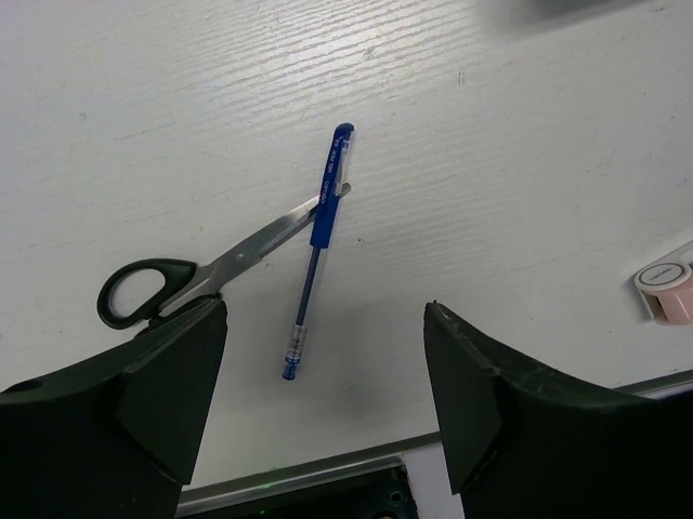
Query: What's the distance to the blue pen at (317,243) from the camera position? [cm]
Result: I'd estimate 22.9 centimetres.
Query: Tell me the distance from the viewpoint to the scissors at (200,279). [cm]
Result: Close to 24.1 centimetres.
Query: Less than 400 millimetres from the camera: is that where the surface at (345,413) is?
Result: yes
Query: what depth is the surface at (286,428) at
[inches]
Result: Depth: 10.6 inches.
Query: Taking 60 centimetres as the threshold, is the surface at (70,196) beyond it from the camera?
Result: no
